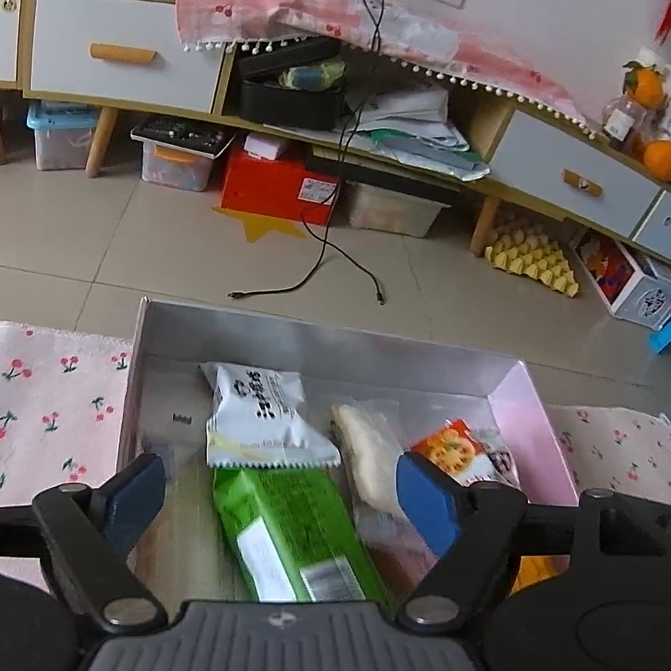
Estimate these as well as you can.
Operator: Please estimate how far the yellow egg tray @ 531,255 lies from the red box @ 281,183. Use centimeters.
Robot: 67.0cm
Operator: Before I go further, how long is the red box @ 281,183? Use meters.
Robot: 0.229m
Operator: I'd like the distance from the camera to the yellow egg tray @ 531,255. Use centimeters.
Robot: 116.8cm
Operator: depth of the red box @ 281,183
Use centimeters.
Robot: 97.4cm
